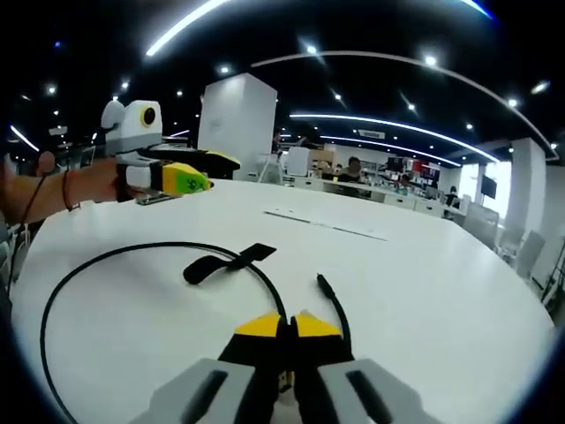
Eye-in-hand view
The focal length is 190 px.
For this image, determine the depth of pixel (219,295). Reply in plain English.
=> Seen from the camera, pixel (219,295) lies at a depth of 161 millimetres.
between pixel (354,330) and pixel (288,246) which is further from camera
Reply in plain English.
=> In this photo, of pixel (354,330) and pixel (288,246), the more distant one is pixel (288,246).
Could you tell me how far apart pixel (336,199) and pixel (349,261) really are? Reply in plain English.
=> The direct distance between pixel (336,199) and pixel (349,261) works out to 578 millimetres.
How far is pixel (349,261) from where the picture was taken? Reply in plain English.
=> Looking through the camera, pixel (349,261) is about 251 millimetres away.
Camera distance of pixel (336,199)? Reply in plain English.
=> Pixel (336,199) appears at a camera distance of 787 millimetres.
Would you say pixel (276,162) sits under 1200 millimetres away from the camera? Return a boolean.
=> false
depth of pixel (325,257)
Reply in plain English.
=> In this image, the depth of pixel (325,257) is roughly 257 millimetres.
